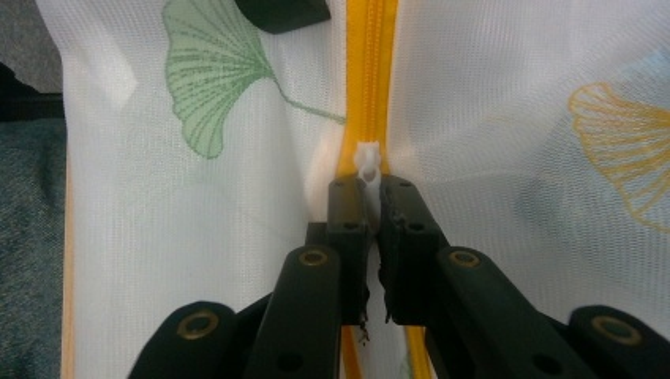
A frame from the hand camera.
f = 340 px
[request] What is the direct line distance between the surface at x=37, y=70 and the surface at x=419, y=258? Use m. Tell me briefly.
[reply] Roughly 1.064 metres.
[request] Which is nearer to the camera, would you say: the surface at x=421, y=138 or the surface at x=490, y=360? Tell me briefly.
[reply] Should be the surface at x=490, y=360.
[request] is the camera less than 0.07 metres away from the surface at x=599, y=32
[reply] No.
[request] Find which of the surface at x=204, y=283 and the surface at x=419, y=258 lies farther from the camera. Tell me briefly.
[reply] Looks like the surface at x=204, y=283.
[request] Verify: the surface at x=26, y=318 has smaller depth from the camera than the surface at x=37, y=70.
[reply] Yes.
